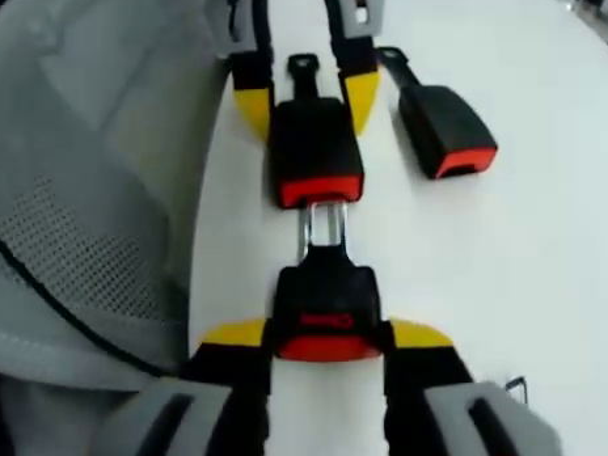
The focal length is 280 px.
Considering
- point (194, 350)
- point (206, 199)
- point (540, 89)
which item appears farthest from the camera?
point (540, 89)

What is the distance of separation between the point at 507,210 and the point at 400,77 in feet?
0.46

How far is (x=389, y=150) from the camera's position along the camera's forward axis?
180 millimetres

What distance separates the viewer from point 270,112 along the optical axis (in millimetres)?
158

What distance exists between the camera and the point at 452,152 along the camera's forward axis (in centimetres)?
14.2

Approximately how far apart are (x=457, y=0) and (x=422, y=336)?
52.4 cm

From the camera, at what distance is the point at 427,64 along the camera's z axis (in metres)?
0.22

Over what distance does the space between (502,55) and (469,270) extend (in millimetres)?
296

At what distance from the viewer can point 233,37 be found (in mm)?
119

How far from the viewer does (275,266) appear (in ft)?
0.51

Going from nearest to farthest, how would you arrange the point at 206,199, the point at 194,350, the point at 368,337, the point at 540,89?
1. the point at 368,337
2. the point at 194,350
3. the point at 206,199
4. the point at 540,89

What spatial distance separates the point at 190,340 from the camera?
142mm

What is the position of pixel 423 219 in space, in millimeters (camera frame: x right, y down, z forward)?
(74, -4, 160)

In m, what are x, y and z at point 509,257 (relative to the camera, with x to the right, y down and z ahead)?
(0.134, 0.023, 0.146)

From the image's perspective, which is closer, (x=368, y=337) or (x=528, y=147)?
(x=368, y=337)

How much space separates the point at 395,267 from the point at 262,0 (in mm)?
167

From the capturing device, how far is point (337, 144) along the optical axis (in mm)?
148

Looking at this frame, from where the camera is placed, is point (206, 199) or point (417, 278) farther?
point (206, 199)

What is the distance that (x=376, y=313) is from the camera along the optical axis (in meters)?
0.12

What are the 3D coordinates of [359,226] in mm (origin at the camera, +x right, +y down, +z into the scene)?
(33, -1, 161)

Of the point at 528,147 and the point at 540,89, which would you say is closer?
the point at 528,147

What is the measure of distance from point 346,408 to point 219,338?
0.271 feet

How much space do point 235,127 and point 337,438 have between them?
216 millimetres
